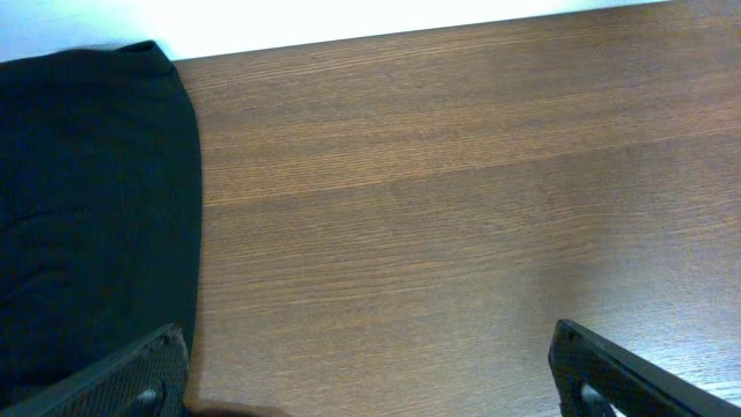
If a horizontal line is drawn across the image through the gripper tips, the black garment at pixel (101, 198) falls above it.
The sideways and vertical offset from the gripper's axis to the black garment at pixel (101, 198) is 248 mm left and 70 mm down.
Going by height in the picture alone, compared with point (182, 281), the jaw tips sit lower.
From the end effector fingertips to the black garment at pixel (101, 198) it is 351 mm.
